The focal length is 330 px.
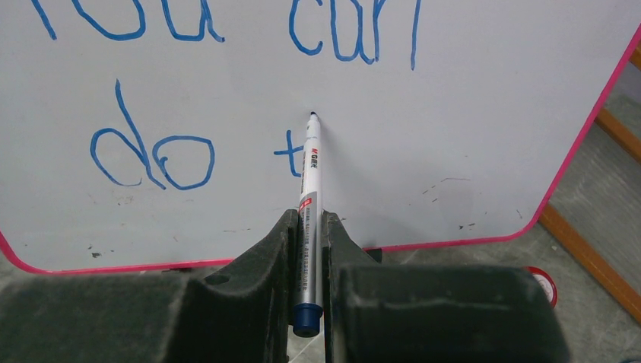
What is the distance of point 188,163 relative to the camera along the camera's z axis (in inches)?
8.30

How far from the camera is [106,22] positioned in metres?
0.16

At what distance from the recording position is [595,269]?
1.050 ft

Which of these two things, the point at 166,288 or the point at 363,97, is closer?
the point at 166,288

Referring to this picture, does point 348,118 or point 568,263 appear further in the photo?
point 568,263

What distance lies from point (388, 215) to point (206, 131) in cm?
15.0

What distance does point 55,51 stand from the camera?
16.4 centimetres

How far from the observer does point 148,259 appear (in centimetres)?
25.0

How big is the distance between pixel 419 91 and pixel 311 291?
15.1 centimetres

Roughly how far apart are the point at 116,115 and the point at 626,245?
49.7cm

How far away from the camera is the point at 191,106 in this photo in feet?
0.62

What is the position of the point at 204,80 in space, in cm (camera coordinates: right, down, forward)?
(-6.4, -5.6, 18.3)

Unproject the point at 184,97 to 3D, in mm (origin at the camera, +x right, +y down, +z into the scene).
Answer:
(-77, -47, 187)

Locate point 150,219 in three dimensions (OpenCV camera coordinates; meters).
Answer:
(-0.118, 0.026, 0.230)

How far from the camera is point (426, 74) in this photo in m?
0.20

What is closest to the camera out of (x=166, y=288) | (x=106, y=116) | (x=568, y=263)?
(x=166, y=288)

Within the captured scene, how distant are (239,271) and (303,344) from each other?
216 mm

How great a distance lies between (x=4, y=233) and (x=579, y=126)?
409 millimetres

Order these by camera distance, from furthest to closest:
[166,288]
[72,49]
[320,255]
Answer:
[72,49] → [320,255] → [166,288]

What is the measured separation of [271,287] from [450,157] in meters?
0.20

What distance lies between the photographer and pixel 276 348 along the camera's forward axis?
0.08 m

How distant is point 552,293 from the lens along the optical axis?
24.4cm

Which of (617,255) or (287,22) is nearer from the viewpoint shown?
(287,22)
